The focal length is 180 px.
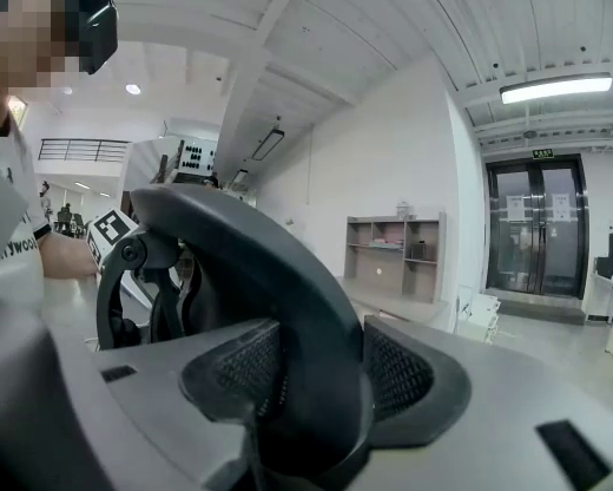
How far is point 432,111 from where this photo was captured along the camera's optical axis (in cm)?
101.8

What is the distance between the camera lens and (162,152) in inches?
119.99

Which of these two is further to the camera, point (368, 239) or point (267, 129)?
point (267, 129)

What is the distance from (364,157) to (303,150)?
53.02 inches

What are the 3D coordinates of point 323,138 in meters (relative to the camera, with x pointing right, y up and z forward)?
(0.225, 1.505, 2.236)

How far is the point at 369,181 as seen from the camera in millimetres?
1624

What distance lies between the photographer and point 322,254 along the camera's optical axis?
2.284 m

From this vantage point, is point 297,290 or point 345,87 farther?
point 345,87

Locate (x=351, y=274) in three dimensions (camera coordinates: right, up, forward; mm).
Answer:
(477, -311, 1834)

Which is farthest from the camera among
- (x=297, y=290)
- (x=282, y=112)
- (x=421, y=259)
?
(x=282, y=112)

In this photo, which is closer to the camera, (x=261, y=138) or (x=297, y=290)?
(x=297, y=290)

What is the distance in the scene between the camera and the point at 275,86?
5.240 ft

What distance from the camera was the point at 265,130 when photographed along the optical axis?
2531mm

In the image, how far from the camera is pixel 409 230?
129.9cm

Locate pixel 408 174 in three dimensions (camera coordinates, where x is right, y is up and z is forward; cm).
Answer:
(85.4, 59.3, 127.5)

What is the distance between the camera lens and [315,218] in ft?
7.851

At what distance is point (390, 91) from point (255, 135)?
223.1 centimetres

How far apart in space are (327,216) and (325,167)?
0.678 m

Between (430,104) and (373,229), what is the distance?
1.250 meters

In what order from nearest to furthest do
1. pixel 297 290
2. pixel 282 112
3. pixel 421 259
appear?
pixel 297 290, pixel 421 259, pixel 282 112

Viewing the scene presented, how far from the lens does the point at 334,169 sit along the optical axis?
6.801 feet

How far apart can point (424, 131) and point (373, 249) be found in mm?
1151

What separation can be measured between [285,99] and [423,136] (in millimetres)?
1711
